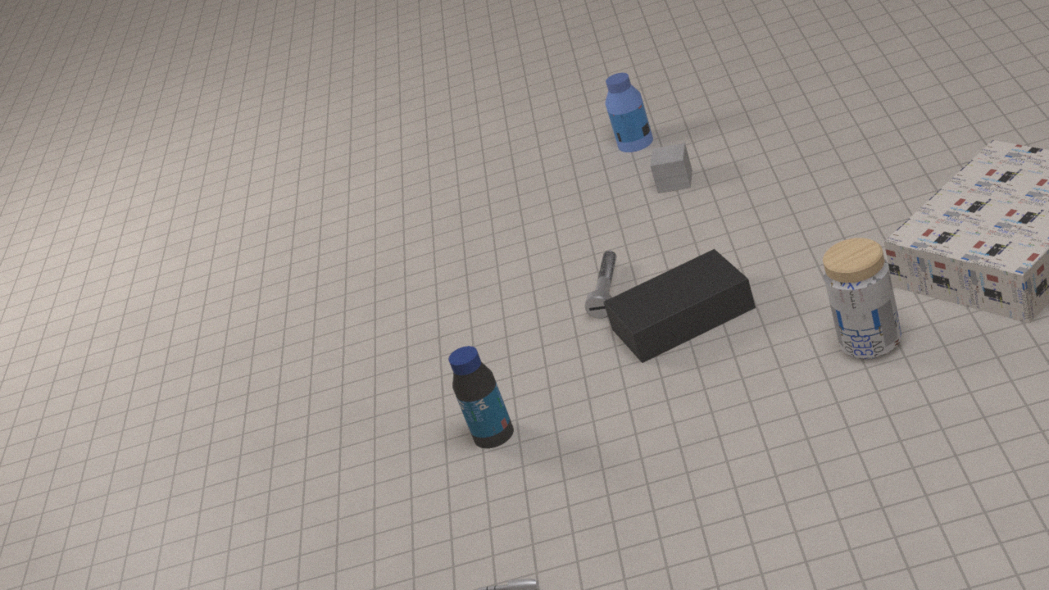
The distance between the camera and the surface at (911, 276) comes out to 156cm.
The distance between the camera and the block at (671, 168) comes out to 186cm.
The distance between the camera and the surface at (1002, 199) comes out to 156cm.
